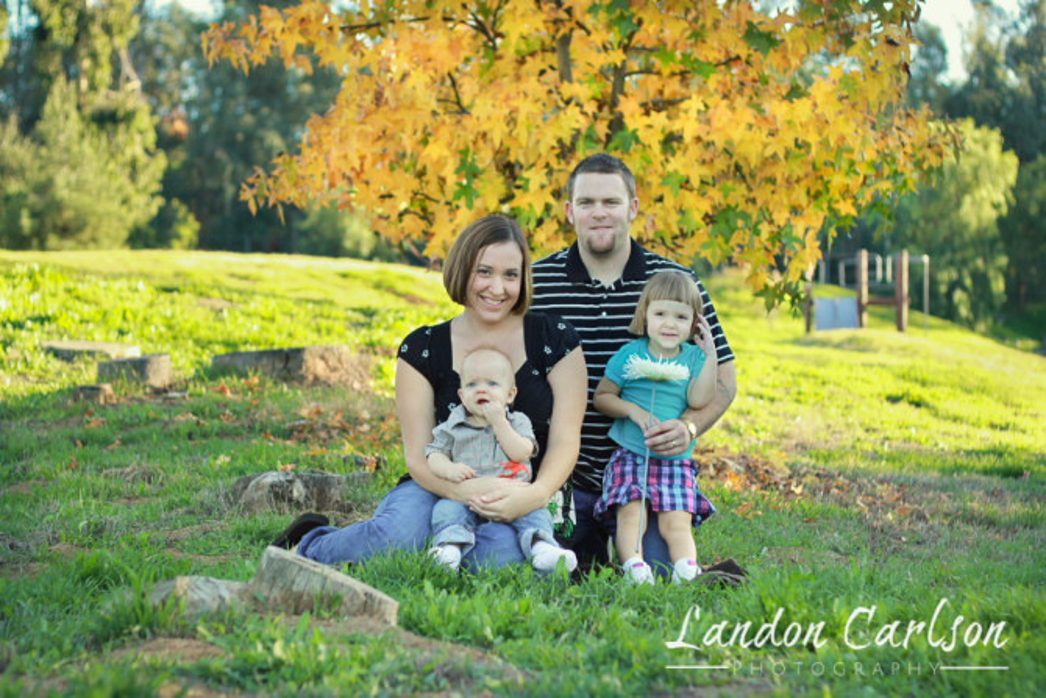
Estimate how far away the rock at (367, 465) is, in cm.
615.6
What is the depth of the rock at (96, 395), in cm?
814.8
